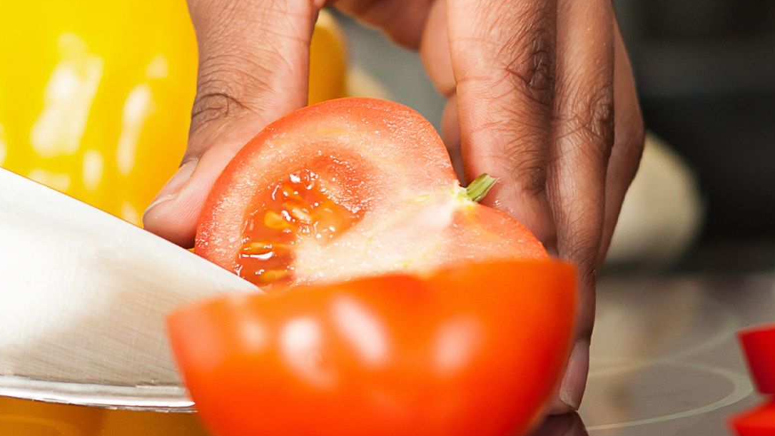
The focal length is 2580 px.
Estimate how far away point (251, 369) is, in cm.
42.4
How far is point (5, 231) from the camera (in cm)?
48.3
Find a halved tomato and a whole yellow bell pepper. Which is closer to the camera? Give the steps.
Halved tomato: at (380, 375), depth ≈ 41.8 cm
Whole yellow bell pepper: at (85, 64), depth ≈ 65.0 cm
Depths: 41.8 < 65.0
Closer to the camera: halved tomato
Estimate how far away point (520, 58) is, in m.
0.501
